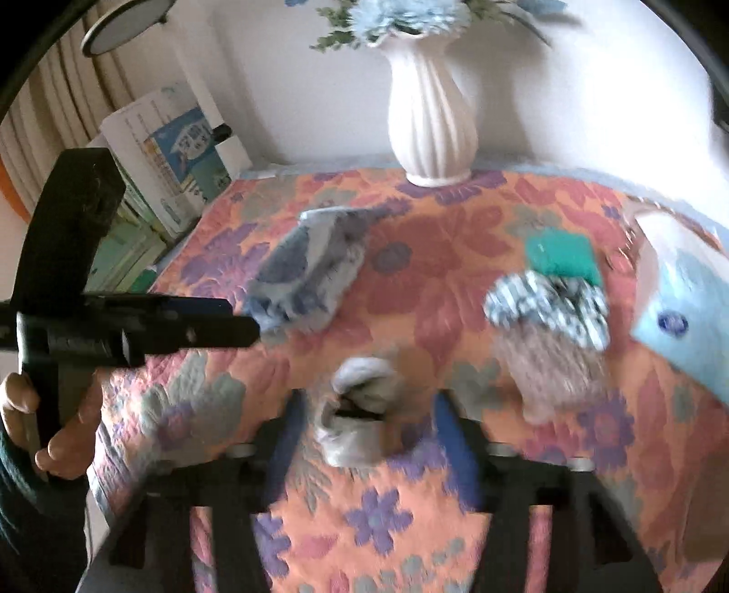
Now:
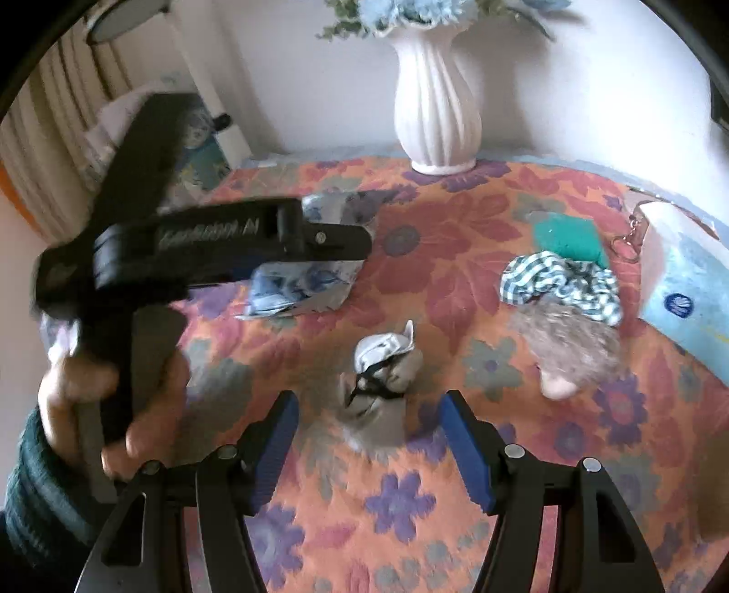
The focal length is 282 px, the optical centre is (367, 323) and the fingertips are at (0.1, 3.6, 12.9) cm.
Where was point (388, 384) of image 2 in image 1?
[370, 405]
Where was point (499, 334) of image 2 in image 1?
[483, 356]
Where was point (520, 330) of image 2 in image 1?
[503, 354]
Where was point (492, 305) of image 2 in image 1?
[479, 326]
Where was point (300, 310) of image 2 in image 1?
[291, 329]
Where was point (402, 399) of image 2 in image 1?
[383, 421]
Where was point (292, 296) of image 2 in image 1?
[277, 318]
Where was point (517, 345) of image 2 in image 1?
[501, 369]
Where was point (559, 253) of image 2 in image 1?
[548, 273]
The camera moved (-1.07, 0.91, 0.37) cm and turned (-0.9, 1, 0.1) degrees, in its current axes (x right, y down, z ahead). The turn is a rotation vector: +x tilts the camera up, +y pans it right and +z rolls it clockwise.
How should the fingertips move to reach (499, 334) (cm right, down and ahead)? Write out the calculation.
In image 1: (483, 356)
Lens distortion: too large to triangulate
Depth by eye ≈ 14.0 cm
Right of the camera ≈ 7.1 cm
Down from the camera ≈ 0.6 cm
Offset = (right, down, depth) − fingertips = (7.1, 0.6, 14.0) − (0.1, 3.6, 12.9) = (7.0, -3.0, 1.1) cm
Would the fingertips close on that exact spot? no
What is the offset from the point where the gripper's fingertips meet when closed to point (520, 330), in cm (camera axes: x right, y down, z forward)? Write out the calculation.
In image 1: (503, 354)
Lens distortion: too large to triangulate
Depth by eye ≈ 11.5 cm
Right of the camera ≈ 6.9 cm
Down from the camera ≈ 0.3 cm
Offset = (right, down, depth) − fingertips = (6.9, 0.3, 11.5) − (0.1, 3.6, 12.9) = (6.8, -3.3, -1.4) cm
Would the fingertips close on that exact spot? no
